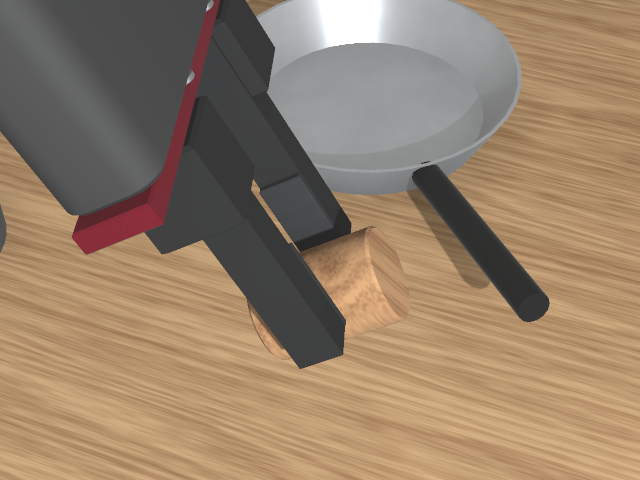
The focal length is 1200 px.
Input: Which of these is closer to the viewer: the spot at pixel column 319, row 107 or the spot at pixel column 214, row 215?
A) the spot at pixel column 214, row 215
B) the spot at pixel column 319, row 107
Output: A) the spot at pixel column 214, row 215
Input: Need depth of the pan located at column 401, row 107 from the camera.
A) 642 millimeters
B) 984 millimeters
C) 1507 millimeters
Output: B) 984 millimeters
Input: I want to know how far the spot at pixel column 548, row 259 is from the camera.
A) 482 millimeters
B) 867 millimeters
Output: B) 867 millimeters
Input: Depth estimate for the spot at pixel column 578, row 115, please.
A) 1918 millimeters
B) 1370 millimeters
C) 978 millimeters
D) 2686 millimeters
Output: C) 978 millimeters
